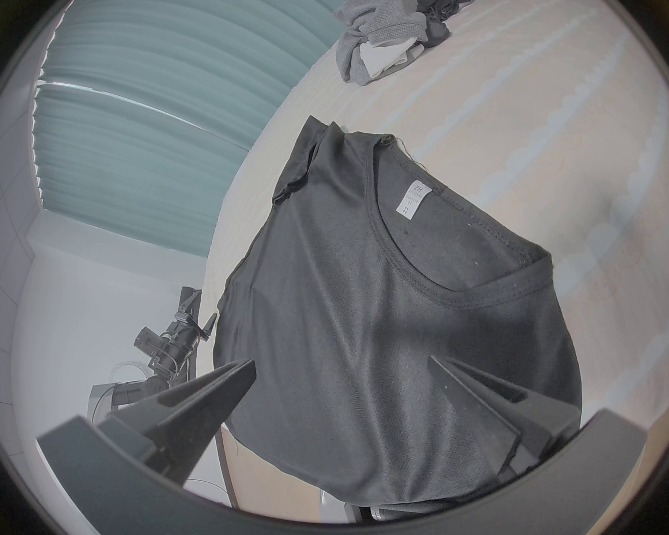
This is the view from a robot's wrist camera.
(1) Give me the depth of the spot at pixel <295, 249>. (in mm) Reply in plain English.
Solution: The spot at pixel <295, 249> sits about 259 millimeters away.
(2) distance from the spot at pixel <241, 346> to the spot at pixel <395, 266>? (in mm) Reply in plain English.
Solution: It's about 331 millimeters.
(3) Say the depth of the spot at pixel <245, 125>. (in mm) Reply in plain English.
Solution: That's 1168 millimeters.
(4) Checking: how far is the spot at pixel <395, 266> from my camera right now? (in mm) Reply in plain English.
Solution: 144 millimeters.
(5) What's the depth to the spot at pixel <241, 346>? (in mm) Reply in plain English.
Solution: It's 329 millimeters away.
